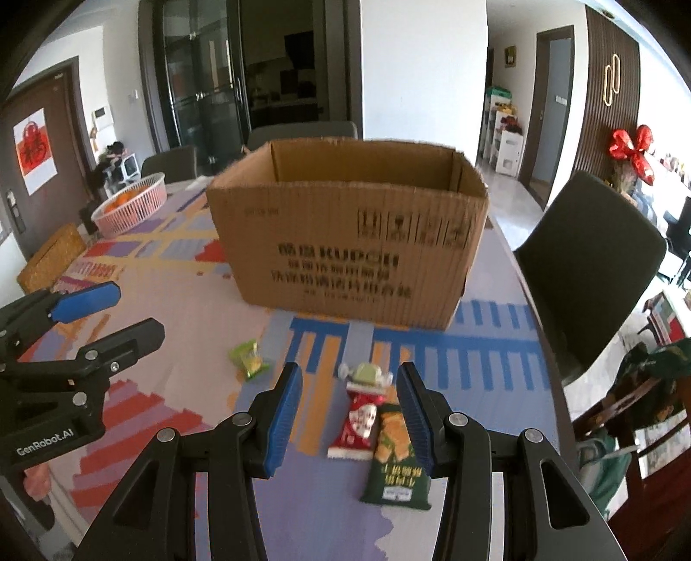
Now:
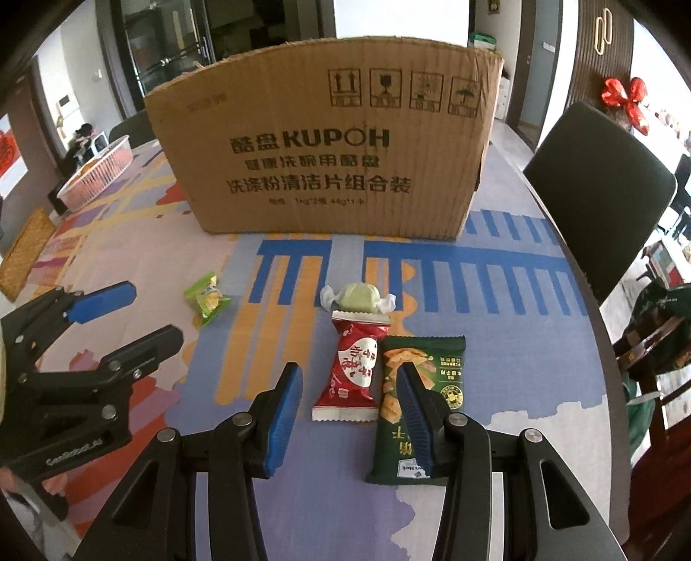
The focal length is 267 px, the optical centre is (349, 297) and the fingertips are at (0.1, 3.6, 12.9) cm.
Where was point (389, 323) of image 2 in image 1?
[386, 394]
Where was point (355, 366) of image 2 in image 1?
[360, 422]
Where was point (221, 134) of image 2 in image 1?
[270, 237]
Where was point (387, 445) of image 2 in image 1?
[377, 477]
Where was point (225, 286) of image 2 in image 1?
[264, 352]
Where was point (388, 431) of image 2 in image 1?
[378, 468]
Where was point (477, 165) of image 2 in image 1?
[463, 281]
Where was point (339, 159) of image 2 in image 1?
[360, 271]
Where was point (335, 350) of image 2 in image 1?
[346, 410]
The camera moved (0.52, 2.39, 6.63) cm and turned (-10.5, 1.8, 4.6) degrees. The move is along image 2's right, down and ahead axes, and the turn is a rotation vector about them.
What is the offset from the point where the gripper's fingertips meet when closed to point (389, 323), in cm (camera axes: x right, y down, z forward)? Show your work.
In image 1: (386, 394)
Lens distortion: too large to triangulate
Depth by eye ≈ 15.4 cm
Right of the camera = (x - centre x) * depth / focal length = (389 - 349) * 15.4 / 267 = 2.3 cm
Down from the camera = (y - centre y) * depth / focal length = (323 - 297) * 15.4 / 267 = 1.5 cm
Offset = (right, down, depth) - fingertips = (2.3, 1.5, 15.4) - (0.1, 3.6, 12.9) = (2.2, -2.1, 2.5) cm
Would closing now pinch that exact spot? no
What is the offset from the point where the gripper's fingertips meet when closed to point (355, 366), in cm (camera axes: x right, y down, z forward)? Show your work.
In image 1: (360, 422)
Lens distortion: small
Without the rotation = (360, 422) rotated by (10.5, -1.8, -4.6) degrees = (359, 366)
Shift in x = 359 - 355 = 4 px, too small to triangulate
Depth by eye ≈ 13.5 cm
Right of the camera = (x - centre x) * depth / focal length = (355 - 349) * 13.5 / 267 = 0.3 cm
Down from the camera = (y - centre y) * depth / focal length = (366 - 297) * 13.5 / 267 = 3.5 cm
Offset = (right, down, depth) - fingertips = (0.3, 3.5, 13.5) - (0.1, 3.6, 12.9) = (0.2, -0.1, 0.6) cm
Would closing now pinch that exact spot? maybe
